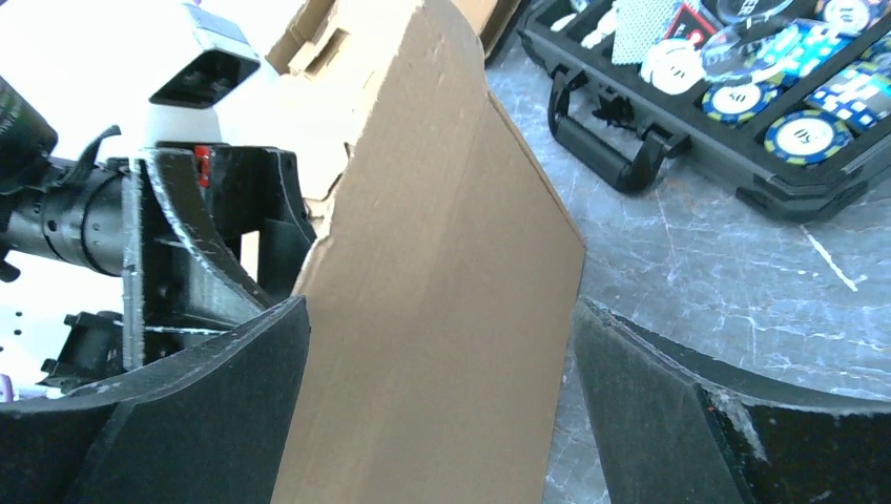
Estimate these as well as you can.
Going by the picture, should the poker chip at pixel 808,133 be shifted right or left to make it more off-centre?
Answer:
right
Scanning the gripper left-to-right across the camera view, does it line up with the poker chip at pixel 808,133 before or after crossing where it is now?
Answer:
after
